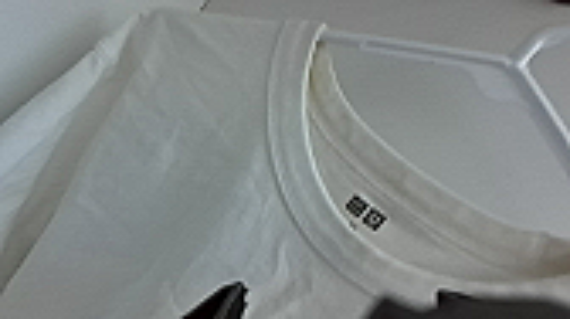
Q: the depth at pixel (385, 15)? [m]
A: Looking through the camera, pixel (385, 15) is about 0.236 m away.
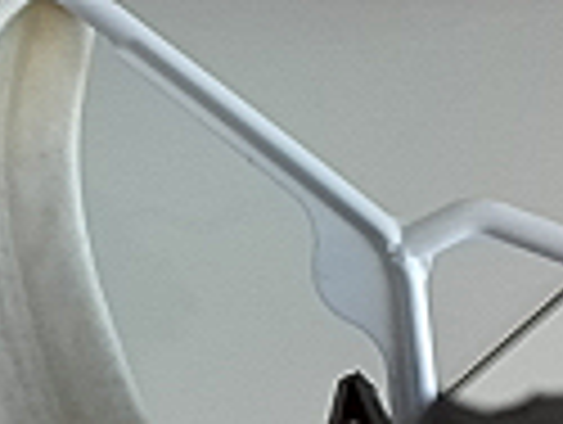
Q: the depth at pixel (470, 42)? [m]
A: Looking through the camera, pixel (470, 42) is about 0.260 m away.
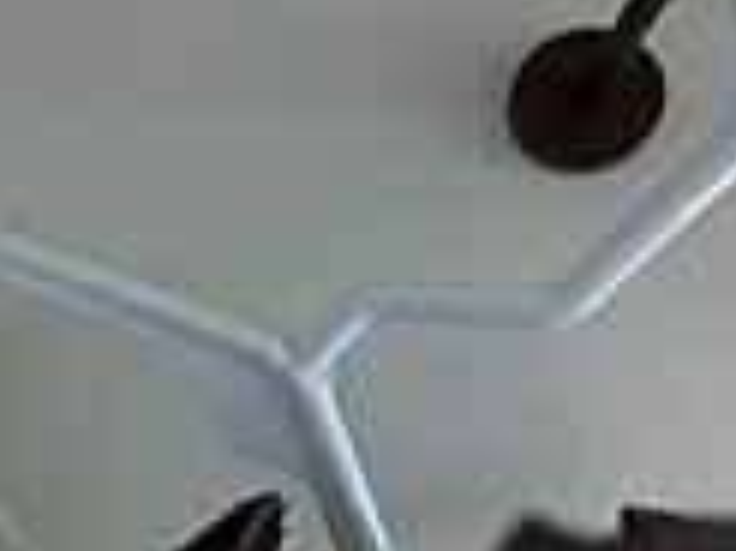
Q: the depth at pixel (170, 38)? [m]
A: Looking through the camera, pixel (170, 38) is about 0.176 m away.
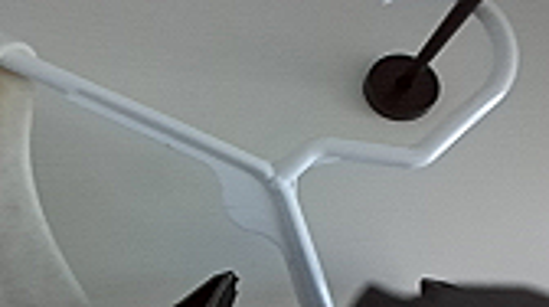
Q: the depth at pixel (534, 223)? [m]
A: Looking through the camera, pixel (534, 223) is about 0.152 m away.
